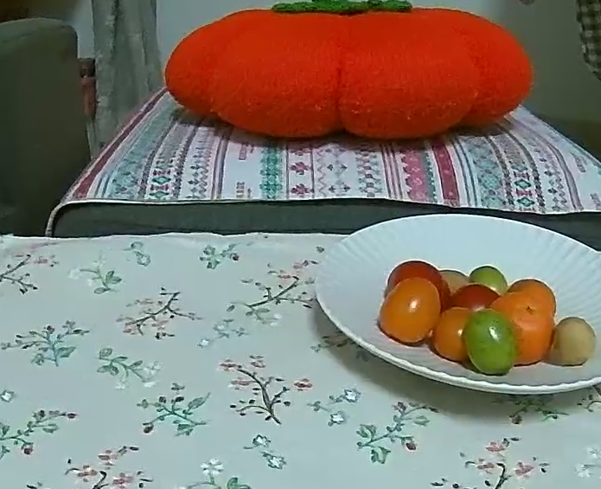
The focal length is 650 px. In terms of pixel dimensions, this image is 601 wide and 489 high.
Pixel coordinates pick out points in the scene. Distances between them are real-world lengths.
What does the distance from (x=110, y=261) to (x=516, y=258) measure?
29.6 cm

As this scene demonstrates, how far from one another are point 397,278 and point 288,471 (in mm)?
144

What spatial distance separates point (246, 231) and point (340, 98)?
13.7cm

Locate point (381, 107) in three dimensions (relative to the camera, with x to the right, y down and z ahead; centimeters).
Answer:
(6.7, -11.5, 52.8)

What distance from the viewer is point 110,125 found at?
1.92 m

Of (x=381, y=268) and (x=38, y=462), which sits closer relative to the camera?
(x=38, y=462)

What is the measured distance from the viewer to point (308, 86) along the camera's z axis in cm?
53.2

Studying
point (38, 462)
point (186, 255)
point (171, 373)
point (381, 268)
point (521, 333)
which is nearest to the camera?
point (38, 462)

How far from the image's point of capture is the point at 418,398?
344 millimetres

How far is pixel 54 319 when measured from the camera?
0.41m

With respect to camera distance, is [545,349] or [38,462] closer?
[38,462]

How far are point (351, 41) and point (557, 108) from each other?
1.62 m

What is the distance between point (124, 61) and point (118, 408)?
1717 millimetres

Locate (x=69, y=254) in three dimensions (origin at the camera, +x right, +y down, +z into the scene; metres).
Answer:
(-0.171, 0.003, 0.461)

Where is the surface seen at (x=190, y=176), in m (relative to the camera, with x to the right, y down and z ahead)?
(-0.092, -0.059, 0.543)

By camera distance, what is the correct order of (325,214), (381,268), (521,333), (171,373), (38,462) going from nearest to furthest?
1. (38,462)
2. (521,333)
3. (171,373)
4. (381,268)
5. (325,214)

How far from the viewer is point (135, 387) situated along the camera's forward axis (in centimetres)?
35.7

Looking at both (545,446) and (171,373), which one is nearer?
(545,446)

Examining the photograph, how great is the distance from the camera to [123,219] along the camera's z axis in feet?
1.70

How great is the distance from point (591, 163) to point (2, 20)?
5.698ft

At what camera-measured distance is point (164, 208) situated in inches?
20.50

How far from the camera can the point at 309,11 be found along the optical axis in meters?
0.61

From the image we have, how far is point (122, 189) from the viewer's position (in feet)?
1.74
